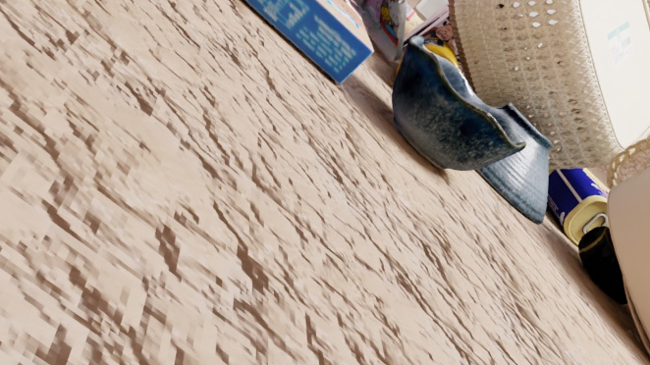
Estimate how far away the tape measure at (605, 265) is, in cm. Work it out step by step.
Edge pixels: (597, 227), (619, 304)
Real size ≈ 7.0 cm
Apparent size = √((619 − 597)² + (304 − 227)²) = 80 px
Focal length ≈ 900 px
Distance from the camera = focal length × real size ÷ apparent size = 900 × 7.0 ÷ 80 = 78.8 cm
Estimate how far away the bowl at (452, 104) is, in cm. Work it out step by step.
Edge pixels: (405, 43), (520, 151)
Real size ≈ 10.7 cm
Apparent size = √((520 − 405)² + (151 − 43)²) = 158 px
Distance from the camera = focal length × real size ÷ apparent size = 900 × 10.7 ÷ 158 = 60.9 cm
